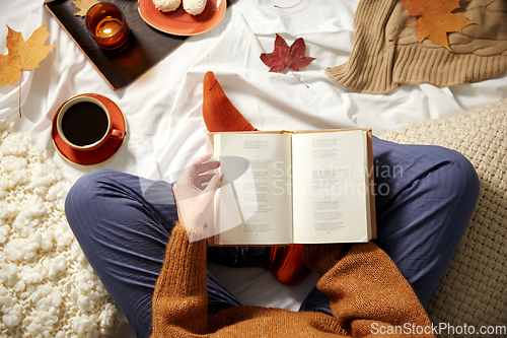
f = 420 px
Question: Taking the open book at x=294, y=188 as the closer one, how much farther is the red saucer at x=100, y=150?
Answer: About 0.173 meters.

Question: distance camera the book page at x=331, y=187
Answer: Roughly 0.679 meters.

Question: Tell me the distance from the viewpoint to the point at x=416, y=275.
Answer: Roughly 0.697 meters.

Question: Guess how far the point at x=8, y=109 is from the lens.
Answer: Somewhere near 0.889 meters.

